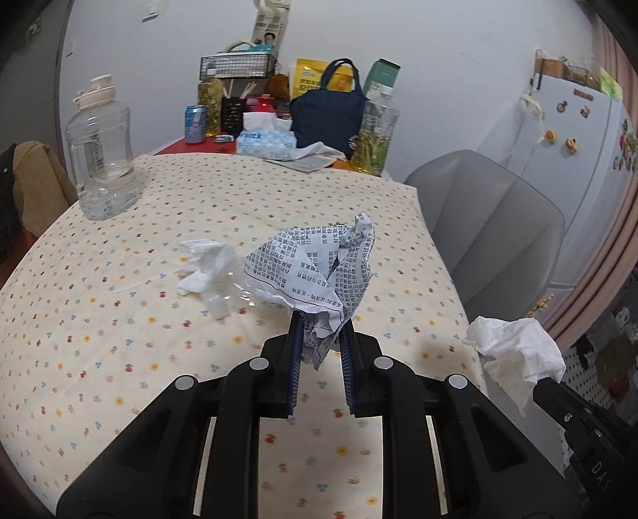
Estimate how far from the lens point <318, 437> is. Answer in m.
0.146 m
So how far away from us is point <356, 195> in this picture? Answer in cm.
46.7 cm
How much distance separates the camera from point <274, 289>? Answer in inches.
4.4 in
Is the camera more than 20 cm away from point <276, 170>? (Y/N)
Y
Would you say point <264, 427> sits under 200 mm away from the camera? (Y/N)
Y
